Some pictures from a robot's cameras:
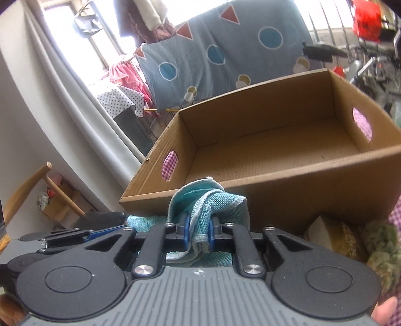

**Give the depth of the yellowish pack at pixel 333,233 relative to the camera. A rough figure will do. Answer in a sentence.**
Looking through the camera, the yellowish pack at pixel 333,233 is about 13 centimetres away.

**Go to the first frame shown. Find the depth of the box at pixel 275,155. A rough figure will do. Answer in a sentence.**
The camera sees the box at pixel 275,155 at a depth of 33 centimetres.

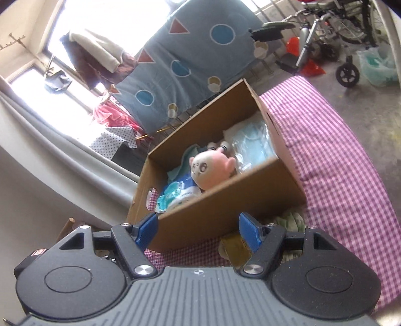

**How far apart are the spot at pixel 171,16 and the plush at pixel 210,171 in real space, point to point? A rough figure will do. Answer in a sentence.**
As the crow flies, the spot at pixel 171,16 to the plush at pixel 210,171 is 153 centimetres.

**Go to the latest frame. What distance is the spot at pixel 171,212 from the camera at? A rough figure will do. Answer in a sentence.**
Looking through the camera, the spot at pixel 171,212 is about 28 centimetres away.

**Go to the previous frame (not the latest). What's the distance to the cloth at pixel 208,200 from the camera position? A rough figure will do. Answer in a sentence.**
In camera coordinates, the cloth at pixel 208,200 has a depth of 13 centimetres.

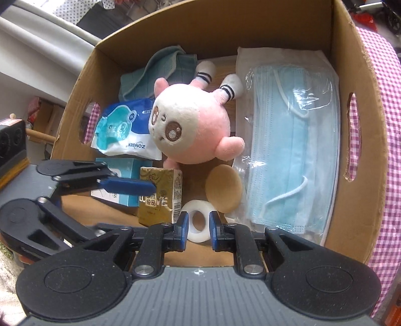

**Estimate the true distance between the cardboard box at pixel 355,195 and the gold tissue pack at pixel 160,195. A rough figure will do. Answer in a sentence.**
The cardboard box at pixel 355,195 and the gold tissue pack at pixel 160,195 sit about 18 centimetres from each other.

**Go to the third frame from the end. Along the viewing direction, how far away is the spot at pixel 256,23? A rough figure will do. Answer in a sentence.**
The camera is separated from the spot at pixel 256,23 by 110 centimetres.

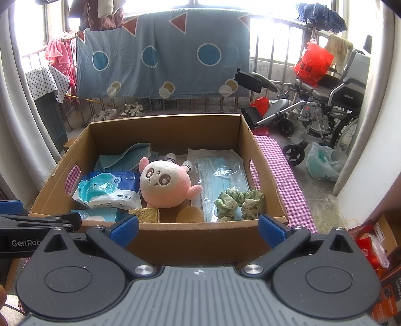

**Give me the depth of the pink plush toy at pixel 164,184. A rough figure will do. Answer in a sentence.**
The pink plush toy at pixel 164,184 is at a depth of 30 centimetres.

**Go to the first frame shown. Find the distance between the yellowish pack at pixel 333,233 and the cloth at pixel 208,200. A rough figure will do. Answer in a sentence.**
The yellowish pack at pixel 333,233 and the cloth at pixel 208,200 are 12 centimetres apart.

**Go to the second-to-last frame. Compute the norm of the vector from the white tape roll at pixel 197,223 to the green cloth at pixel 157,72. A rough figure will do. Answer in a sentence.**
Measured in 3D, the distance from the white tape roll at pixel 197,223 to the green cloth at pixel 157,72 is 21 centimetres.

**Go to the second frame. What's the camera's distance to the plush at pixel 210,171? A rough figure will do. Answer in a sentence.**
The plush at pixel 210,171 lies at roughly 36 centimetres from the camera.

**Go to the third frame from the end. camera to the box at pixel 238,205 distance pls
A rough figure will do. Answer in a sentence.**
In camera coordinates, the box at pixel 238,205 has a depth of 25 centimetres.

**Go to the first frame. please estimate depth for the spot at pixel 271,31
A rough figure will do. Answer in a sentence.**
The distance between the lens and the spot at pixel 271,31 is 110 centimetres.

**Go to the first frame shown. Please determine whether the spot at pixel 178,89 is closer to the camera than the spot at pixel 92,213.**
nope

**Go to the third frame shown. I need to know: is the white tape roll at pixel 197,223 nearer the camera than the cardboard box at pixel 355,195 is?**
nope

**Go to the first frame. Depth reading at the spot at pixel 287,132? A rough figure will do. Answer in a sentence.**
The spot at pixel 287,132 appears at a camera distance of 36 centimetres.

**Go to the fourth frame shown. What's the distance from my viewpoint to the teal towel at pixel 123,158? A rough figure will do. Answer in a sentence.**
In camera coordinates, the teal towel at pixel 123,158 has a depth of 40 centimetres.

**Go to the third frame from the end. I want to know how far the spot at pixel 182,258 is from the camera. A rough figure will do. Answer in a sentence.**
The camera sees the spot at pixel 182,258 at a depth of 37 centimetres.

